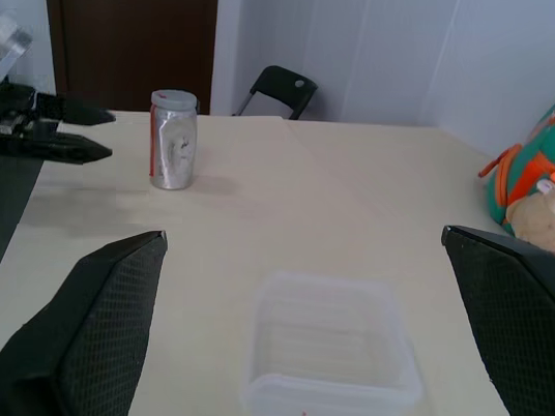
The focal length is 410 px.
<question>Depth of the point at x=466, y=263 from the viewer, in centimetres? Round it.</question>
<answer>9 centimetres</answer>
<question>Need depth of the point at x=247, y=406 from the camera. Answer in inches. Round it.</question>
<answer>10 inches</answer>
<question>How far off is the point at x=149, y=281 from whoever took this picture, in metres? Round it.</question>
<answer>0.09 metres</answer>
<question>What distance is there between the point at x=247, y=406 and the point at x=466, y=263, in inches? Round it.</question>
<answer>8 inches</answer>
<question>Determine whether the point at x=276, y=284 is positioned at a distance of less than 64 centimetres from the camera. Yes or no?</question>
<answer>Yes</answer>
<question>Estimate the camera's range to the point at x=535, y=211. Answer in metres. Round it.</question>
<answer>0.47 metres</answer>
